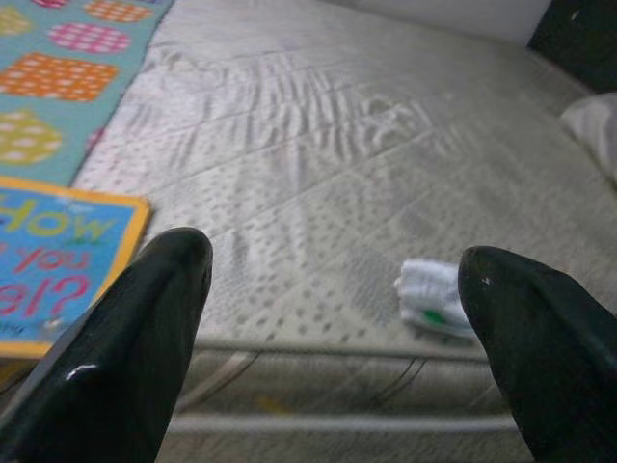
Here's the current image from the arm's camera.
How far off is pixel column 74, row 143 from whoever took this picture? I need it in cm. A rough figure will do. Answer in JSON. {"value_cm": 45}
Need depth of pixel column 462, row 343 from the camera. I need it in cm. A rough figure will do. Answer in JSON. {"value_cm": 36}
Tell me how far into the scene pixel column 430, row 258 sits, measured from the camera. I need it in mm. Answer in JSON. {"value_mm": 436}
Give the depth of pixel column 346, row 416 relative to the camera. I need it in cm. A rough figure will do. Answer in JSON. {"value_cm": 34}
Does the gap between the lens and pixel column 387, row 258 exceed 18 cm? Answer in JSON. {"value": true}
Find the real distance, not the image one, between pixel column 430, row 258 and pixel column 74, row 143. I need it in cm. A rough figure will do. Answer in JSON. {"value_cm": 43}
